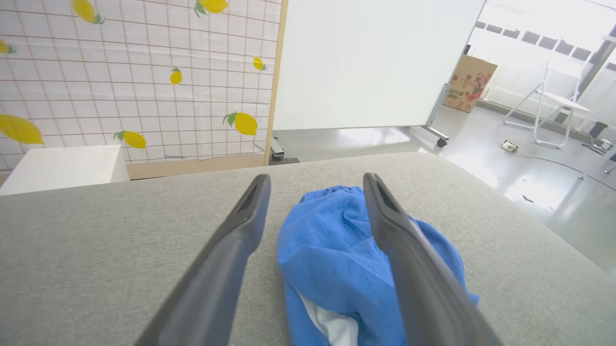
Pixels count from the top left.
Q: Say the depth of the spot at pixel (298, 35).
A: 0.886 m
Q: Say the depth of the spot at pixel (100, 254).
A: 0.207 m
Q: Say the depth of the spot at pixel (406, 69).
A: 1.211 m
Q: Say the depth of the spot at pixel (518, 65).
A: 2.746 m
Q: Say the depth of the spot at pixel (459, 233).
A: 0.324 m
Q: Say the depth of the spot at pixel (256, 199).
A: 0.090 m
